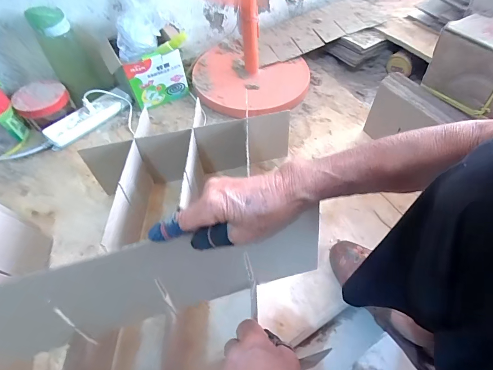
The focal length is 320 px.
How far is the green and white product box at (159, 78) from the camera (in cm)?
75.0
